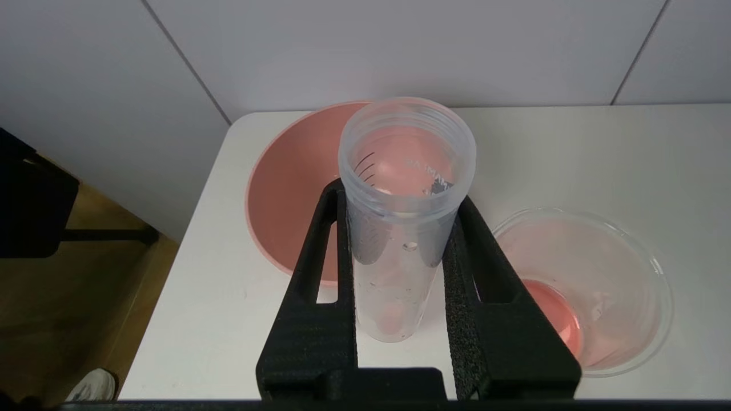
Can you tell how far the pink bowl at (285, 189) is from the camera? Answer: It's about 29.8 cm away.
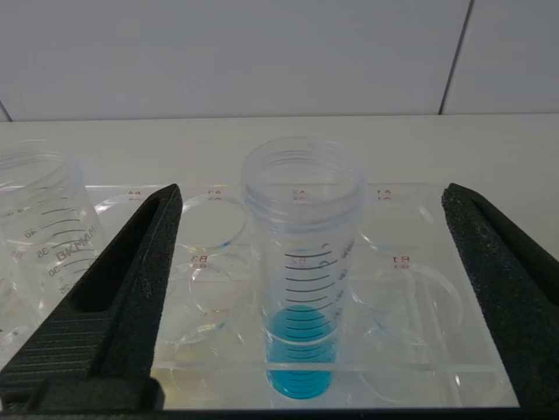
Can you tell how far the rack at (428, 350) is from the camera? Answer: It's about 18.7 cm away.
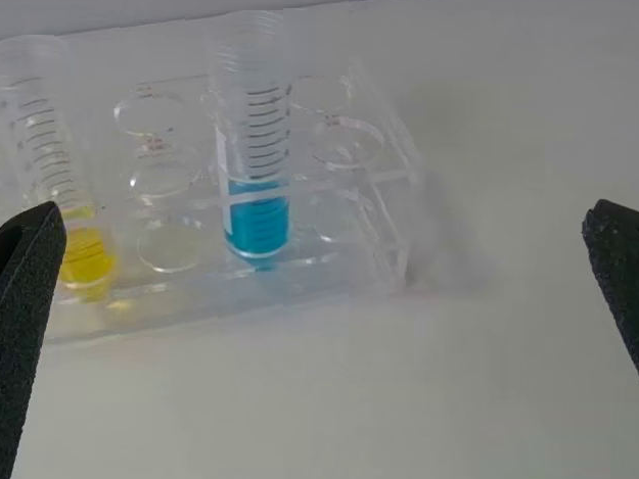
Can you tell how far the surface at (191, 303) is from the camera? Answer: It's about 30.2 cm away.
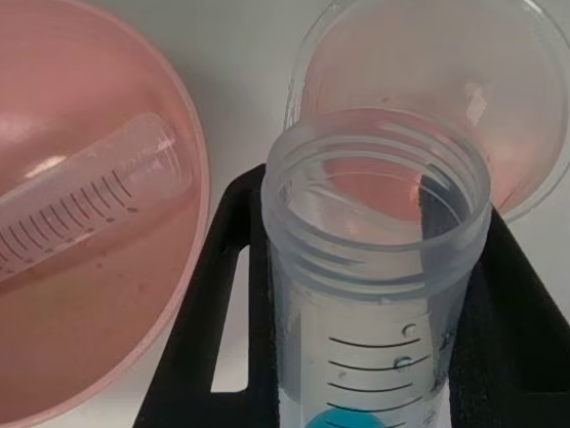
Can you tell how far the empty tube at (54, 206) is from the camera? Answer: It's about 24.3 cm away.
